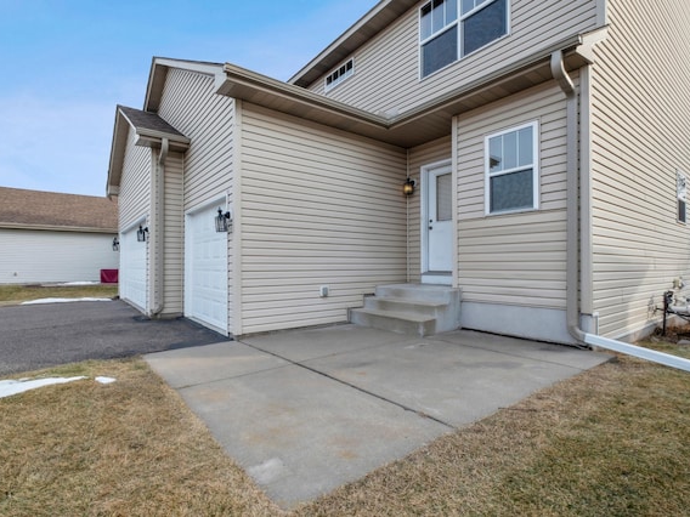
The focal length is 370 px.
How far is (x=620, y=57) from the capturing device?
528 centimetres

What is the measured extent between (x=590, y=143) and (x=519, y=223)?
50.1 inches

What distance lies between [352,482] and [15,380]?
3.67 m

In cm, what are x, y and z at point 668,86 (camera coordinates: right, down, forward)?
(607, -322, 696)

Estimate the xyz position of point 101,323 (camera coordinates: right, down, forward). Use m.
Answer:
(-4.71, 1.25, 7.21)

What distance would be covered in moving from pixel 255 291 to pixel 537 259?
4028mm

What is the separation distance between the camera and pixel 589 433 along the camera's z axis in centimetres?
238

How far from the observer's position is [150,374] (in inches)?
150

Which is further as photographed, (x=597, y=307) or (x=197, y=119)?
(x=197, y=119)

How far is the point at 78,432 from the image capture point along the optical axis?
97.3 inches

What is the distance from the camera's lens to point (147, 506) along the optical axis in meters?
1.71

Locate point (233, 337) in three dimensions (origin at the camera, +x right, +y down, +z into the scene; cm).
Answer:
(-163, 117, 546)

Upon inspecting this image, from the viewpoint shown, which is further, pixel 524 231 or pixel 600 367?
pixel 524 231

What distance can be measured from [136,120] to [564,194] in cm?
807

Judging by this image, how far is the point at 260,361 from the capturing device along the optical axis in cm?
430

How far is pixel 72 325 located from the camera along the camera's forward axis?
22.7 ft

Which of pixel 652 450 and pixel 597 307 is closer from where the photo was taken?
pixel 652 450

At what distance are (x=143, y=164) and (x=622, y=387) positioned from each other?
30.9 feet

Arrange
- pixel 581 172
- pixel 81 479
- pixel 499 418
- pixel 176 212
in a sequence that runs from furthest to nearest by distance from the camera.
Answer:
pixel 176 212
pixel 581 172
pixel 499 418
pixel 81 479

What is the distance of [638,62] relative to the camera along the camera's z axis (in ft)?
19.1

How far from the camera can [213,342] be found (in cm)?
535

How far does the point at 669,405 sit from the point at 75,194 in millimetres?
25497

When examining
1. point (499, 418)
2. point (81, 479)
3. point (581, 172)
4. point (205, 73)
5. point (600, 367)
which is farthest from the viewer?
point (205, 73)
